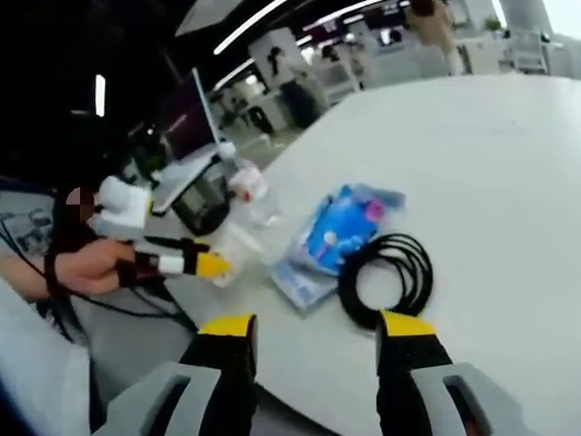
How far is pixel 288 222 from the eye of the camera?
1.428 ft

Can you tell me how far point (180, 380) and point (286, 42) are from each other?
4628 millimetres

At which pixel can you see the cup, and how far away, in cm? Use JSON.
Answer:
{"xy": [227, 255], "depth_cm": 30.8}

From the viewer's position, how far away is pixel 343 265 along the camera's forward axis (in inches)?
10.43

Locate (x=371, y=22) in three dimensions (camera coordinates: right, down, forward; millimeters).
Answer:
(1084, -2796, 2216)

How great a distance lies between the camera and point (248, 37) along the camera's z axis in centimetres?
346.6

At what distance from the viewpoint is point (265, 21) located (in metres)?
3.124

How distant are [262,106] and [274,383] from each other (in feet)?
14.370

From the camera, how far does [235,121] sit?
4252 mm

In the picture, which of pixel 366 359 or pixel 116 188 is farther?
pixel 116 188

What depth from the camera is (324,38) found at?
276.7 cm

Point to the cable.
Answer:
[385,279]

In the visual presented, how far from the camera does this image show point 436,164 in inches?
13.55

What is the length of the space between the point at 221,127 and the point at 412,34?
3.843 meters

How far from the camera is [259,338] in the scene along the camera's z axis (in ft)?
0.886

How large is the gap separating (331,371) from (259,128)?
175.43 inches

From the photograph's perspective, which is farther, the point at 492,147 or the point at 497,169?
the point at 492,147

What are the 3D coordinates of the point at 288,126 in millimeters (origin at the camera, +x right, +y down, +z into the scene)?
(-56, -1644, 3883)

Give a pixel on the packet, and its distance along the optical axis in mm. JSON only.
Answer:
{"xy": [333, 233], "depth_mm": 311}

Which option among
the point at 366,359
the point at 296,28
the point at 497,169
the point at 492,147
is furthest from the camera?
the point at 296,28
